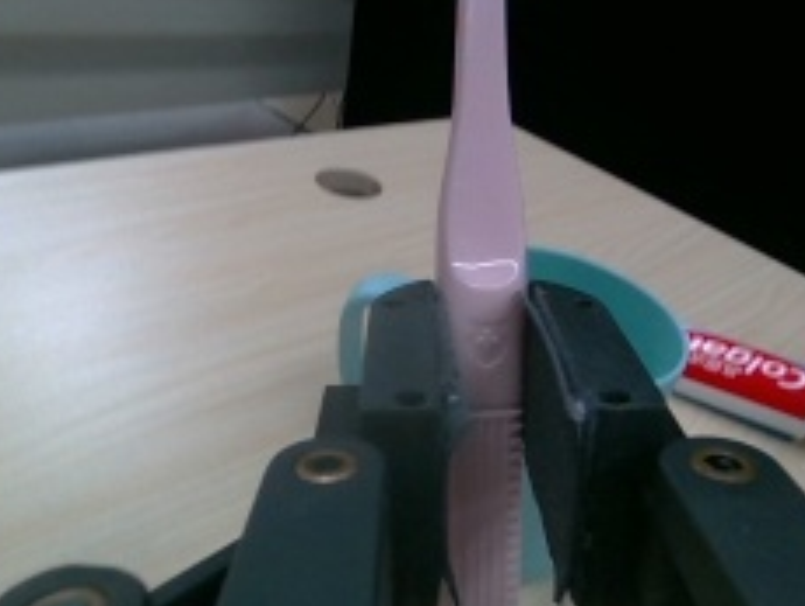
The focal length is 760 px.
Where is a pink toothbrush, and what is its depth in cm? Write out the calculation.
Pixel: (481, 229)
Endpoints: (442, 297), (523, 297)
Size in pixels = 523 − 442 = 81 px
Physical size ≈ 1.0 cm
Distance from the camera = focal length × physical size ÷ size in pixels = 760 × 1.0 ÷ 81 = 9.4 cm
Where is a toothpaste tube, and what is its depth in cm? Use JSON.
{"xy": [761, 387], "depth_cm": 38.1}
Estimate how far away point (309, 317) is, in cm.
39.9
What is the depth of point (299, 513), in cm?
6.3
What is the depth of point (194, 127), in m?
1.749
